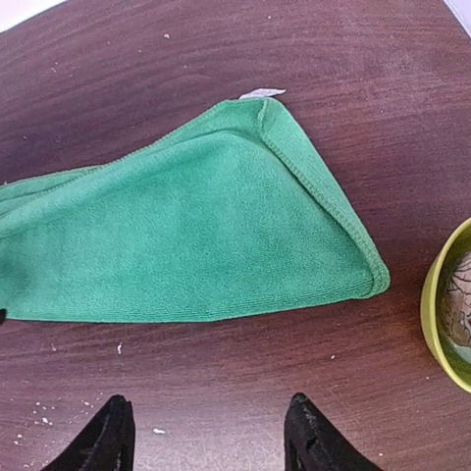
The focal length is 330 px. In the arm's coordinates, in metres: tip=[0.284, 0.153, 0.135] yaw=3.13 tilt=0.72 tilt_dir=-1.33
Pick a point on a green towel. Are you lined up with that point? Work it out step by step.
Green towel: pixel (224, 221)
Going straight down, the gripper lands at: (247, 364)
Offset right in the picture ≈ -0.012 m
Offset up in the picture ≈ 0.099 m
Picture right, in the arm's axes = (cos(yaw), sin(yaw)) = (cos(3.13), sin(3.13)) = (-1.000, 0.012)
Picture up, in the arm's axes = (-sin(yaw), cos(yaw)) = (-0.012, -1.000)
Move = offset right · picture right + offset up · picture up = -0.012 · (-1.000, 0.012) + 0.099 · (-0.012, -1.000) = (0.011, -0.099) m
Goal = tip + move = (0.284, 0.153) + (0.011, -0.099) = (0.295, 0.054) m
Length of the move = √(0.011² + (-0.099)²) = 0.100 m
Lined up (within 0.02 m)? 0.100 ≥ 0.02, so no
